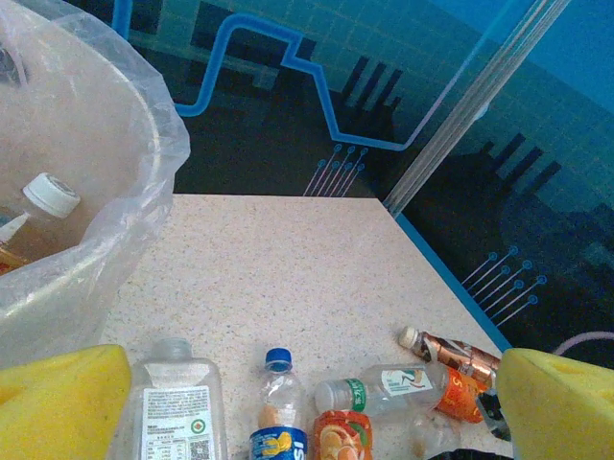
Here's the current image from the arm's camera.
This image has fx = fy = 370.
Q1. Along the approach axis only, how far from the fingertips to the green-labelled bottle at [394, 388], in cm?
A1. 24.8 cm

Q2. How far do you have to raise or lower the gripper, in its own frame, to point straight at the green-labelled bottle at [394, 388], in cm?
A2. 30.3 cm down

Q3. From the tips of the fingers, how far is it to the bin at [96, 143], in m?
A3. 0.213 m

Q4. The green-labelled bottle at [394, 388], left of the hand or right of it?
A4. right

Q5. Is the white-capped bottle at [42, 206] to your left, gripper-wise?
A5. yes

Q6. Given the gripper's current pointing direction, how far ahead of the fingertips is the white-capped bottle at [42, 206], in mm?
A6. 156 mm

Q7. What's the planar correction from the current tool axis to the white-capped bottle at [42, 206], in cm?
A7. 18.1 cm left, 2.6 cm down

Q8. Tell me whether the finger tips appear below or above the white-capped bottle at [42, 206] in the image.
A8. below

